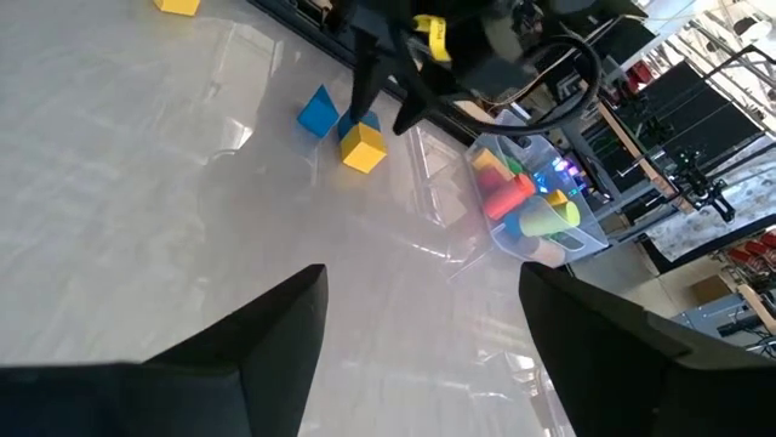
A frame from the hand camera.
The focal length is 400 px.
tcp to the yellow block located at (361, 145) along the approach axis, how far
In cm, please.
25.8 centimetres
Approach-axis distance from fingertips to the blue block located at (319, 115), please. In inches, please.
10.6 inches
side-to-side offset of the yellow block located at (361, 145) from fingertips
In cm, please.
3.3 centimetres to the left
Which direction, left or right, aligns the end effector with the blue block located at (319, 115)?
Left
